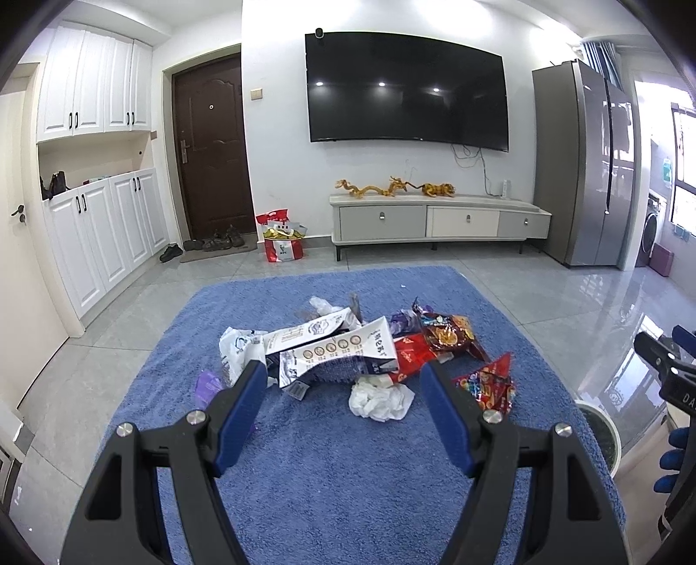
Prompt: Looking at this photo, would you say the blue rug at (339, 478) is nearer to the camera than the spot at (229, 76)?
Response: yes

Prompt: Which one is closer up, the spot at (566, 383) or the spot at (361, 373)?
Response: the spot at (361, 373)

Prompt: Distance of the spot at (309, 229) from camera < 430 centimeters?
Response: yes

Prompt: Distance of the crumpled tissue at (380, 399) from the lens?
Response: about 25 centimeters

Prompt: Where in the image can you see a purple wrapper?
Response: (207, 384)

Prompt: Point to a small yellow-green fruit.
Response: This image doesn't seem to have a small yellow-green fruit in it.

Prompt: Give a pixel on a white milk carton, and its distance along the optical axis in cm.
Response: (337, 354), 28 centimeters

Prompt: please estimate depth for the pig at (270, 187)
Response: I'd need a view that shows the pig, and this one doesn't.

